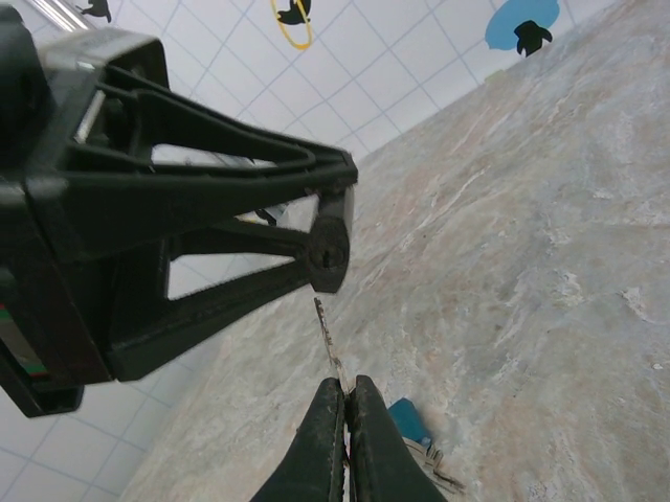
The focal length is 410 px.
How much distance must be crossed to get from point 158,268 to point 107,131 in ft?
0.15

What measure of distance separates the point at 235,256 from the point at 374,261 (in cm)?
44.7

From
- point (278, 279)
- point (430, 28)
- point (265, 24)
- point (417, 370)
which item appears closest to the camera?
point (278, 279)

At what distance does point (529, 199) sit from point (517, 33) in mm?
313

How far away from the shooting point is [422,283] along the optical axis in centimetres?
36.0

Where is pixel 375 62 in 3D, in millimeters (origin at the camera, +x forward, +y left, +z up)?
(612, -54, 284)

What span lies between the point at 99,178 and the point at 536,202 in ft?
1.03

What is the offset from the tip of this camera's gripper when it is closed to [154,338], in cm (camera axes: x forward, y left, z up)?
(2.0, 5.4, 1.0)

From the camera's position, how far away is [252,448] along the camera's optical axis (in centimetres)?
39.1

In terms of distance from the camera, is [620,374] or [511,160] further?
[511,160]

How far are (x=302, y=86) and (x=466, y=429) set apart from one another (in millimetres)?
604

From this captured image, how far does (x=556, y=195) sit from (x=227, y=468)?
387mm

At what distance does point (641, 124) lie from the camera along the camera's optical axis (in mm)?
290

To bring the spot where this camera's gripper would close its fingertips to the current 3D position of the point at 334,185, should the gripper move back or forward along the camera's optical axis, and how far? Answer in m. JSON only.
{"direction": "forward", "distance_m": 0.025}

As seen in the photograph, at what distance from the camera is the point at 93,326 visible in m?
0.10

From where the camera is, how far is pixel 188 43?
2.278 feet

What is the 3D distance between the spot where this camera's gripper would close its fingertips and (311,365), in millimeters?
324

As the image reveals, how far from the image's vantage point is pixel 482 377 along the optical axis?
255 mm

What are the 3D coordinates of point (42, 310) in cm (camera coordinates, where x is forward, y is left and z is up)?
(9.3, 6.8, -1.3)

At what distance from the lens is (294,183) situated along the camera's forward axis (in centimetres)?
11.1

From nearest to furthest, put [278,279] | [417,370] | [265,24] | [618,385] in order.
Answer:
[278,279]
[618,385]
[417,370]
[265,24]

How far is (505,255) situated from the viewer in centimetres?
30.8

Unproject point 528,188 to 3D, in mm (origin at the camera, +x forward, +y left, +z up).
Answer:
(337, -156, 52)

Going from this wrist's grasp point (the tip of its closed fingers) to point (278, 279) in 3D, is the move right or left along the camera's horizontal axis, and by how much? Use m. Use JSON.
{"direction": "left", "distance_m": 0.022}

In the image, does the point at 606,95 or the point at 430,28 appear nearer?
the point at 606,95

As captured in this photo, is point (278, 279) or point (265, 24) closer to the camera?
point (278, 279)

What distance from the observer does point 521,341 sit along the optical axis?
0.25 m
